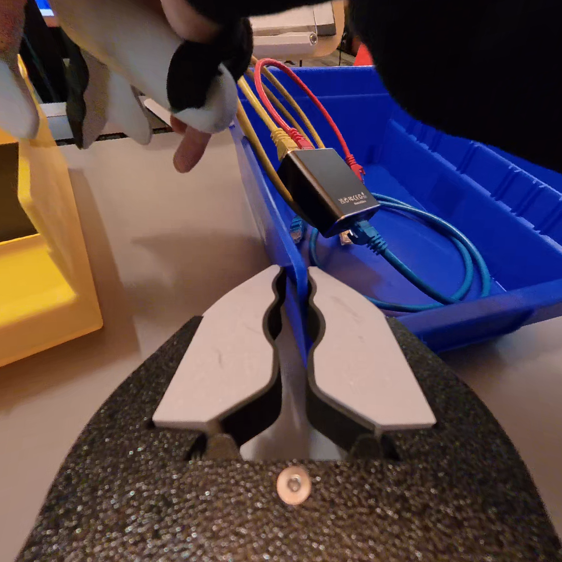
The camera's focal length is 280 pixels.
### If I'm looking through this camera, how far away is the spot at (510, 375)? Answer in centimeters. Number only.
17.9

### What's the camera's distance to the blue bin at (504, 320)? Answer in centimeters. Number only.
14.4

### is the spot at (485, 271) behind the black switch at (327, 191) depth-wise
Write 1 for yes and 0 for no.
1

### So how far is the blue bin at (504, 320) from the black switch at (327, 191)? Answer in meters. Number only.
0.121

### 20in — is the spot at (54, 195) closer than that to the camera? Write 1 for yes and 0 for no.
1

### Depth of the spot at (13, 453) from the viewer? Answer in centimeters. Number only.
15.2

